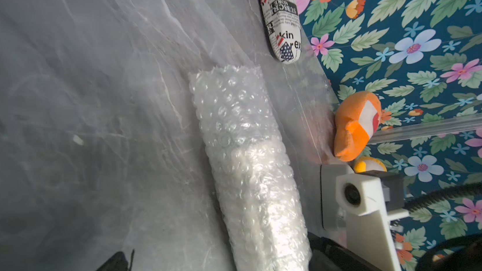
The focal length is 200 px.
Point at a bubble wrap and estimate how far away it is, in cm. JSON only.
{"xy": [257, 192], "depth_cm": 13.9}
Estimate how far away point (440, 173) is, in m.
0.61
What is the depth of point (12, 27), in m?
0.09
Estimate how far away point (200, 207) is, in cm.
16.2
